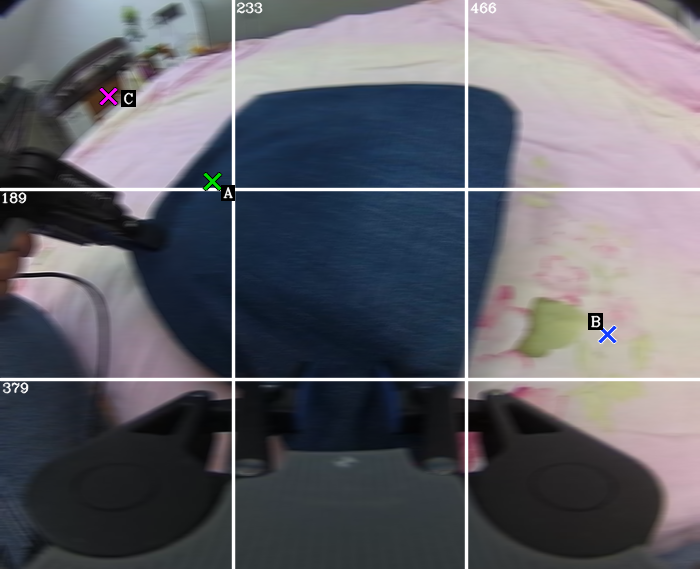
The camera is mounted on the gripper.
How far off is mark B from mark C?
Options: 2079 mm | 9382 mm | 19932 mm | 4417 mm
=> 2079 mm
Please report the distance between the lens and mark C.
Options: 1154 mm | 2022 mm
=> 1154 mm
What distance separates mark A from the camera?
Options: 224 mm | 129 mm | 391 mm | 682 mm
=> 224 mm
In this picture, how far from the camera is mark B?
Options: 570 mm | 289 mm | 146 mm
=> 146 mm
